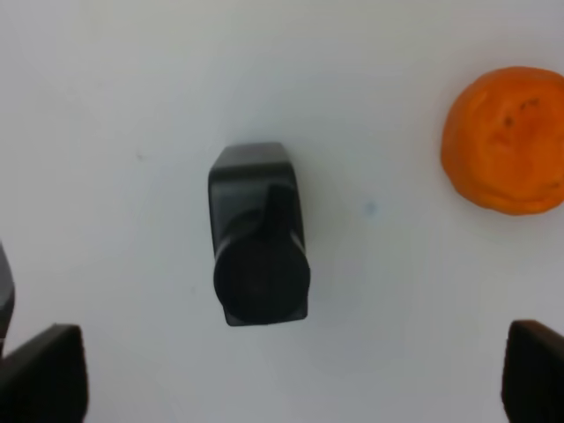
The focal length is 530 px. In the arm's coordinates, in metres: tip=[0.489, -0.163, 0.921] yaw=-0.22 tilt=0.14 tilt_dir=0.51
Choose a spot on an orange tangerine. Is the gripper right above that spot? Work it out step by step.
Orange tangerine: pixel (504, 140)
Spot straight below the gripper: (277, 258)
Gap right in the picture ≈ 0.114 m
Gap up in the picture ≈ 0.025 m
Picture right, in the arm's axes = (cos(yaw), sin(yaw)) = (cos(-0.22), sin(-0.22)) = (0.976, -0.218)
Picture up, in the arm's axes = (-sin(yaw), cos(yaw)) = (0.218, 0.976)
Move = gap right × picture right + gap up × picture up = 0.114 × (0.976, -0.218) + 0.025 × (0.218, 0.976) = (0.117, 0.000) m
Goal = tip + move = (0.489, -0.163) + (0.117, 0.000) = (0.606, -0.163) m
Distance to move = √(0.117² + 0.000²) = 0.117 m
Lined up (within 0.02 m)? 0.117 ≥ 0.02, so no
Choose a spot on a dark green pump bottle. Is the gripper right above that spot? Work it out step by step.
Dark green pump bottle: pixel (260, 239)
Spot straight below the gripper: (277, 258)
Gap right in the picture ≈ -0.005 m
Gap up in the picture ≈ 0.006 m
Picture right, in the arm's axes = (cos(yaw), sin(yaw)) = (cos(-0.22), sin(-0.22)) = (0.976, -0.218)
Picture up, in the arm's axes = (-sin(yaw), cos(yaw)) = (0.218, 0.976)
Move = gap right × picture right + gap up × picture up = -0.005 × (0.976, -0.218) + 0.006 × (0.218, 0.976) = (-0.004, 0.007) m
Goal = tip + move = (0.489, -0.163) + (-0.004, 0.007) = (0.485, -0.156) m
Distance to move = √((-0.004)² + 0.007²) = 0.008 m
Lined up (within 0.02 m)? 0.008 < 0.02, so yes
